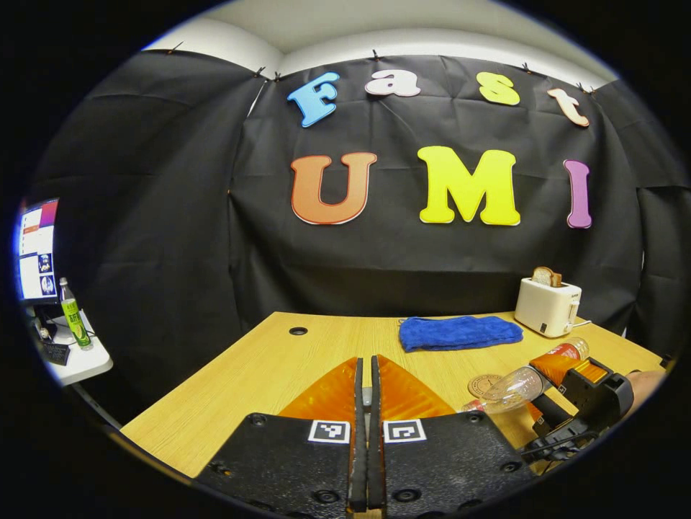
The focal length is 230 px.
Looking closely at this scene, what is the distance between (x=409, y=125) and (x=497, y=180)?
1.196ft

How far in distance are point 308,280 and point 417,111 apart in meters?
0.781

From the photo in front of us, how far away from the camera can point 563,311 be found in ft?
1.215

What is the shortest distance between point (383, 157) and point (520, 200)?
1.593 feet

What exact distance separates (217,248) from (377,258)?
56.8cm

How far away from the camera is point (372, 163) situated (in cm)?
70.1

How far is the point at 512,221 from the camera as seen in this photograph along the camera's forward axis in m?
0.576

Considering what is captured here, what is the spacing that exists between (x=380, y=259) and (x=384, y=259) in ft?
0.043

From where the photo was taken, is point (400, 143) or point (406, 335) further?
point (400, 143)

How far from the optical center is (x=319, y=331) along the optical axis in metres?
0.604

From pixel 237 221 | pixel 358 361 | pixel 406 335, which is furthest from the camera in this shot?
pixel 237 221

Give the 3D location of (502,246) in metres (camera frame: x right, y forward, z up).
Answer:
(0.480, 0.591, 0.050)

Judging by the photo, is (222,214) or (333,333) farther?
(222,214)

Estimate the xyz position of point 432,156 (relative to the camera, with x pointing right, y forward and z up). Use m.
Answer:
(0.270, 0.636, 0.379)

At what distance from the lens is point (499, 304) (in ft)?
2.046

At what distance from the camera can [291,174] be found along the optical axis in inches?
30.50

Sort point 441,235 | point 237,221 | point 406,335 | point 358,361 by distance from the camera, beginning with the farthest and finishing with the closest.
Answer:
1. point 237,221
2. point 441,235
3. point 406,335
4. point 358,361

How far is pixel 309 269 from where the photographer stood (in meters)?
0.744

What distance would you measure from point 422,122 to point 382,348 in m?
0.814

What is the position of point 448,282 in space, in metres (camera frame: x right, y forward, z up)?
(0.312, 0.643, -0.080)

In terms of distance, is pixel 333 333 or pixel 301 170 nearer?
pixel 333 333

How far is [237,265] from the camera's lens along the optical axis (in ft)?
2.633

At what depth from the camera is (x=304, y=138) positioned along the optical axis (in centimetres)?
76.3
